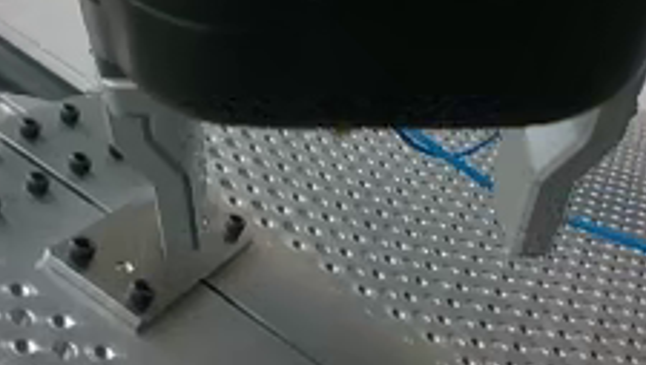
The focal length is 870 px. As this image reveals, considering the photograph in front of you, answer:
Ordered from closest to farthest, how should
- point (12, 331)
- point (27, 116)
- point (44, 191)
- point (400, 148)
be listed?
point (12, 331) → point (44, 191) → point (27, 116) → point (400, 148)

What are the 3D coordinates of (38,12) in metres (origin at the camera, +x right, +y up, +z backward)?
(-0.592, 0.353, -1.804)

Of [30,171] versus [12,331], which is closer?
[12,331]

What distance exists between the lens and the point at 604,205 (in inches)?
26.58

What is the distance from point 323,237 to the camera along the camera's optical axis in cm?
45.1

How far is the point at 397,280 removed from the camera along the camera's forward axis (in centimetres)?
45.4

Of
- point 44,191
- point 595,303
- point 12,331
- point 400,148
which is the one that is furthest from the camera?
point 400,148

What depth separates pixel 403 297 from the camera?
0.438m

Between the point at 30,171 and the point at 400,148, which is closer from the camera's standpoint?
the point at 30,171

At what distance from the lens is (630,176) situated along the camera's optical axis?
2.498ft

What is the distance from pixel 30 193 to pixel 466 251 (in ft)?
0.836

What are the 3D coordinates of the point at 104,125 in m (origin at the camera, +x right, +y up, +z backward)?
(-0.111, 0.029, -0.441)

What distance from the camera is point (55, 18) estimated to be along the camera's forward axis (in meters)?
1.789

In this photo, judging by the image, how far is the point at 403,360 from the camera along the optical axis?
395 millimetres

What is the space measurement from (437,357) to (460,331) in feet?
0.109

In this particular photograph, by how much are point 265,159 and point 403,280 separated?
104 millimetres

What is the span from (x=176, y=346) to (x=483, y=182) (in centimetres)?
32.3

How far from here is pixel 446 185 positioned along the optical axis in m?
0.574

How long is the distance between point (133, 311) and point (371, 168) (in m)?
0.244

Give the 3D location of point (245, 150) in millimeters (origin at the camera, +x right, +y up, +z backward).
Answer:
(-44, 18, -487)

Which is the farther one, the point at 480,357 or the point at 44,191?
the point at 480,357

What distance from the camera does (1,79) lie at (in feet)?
1.652

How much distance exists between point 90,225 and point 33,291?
0.172 feet
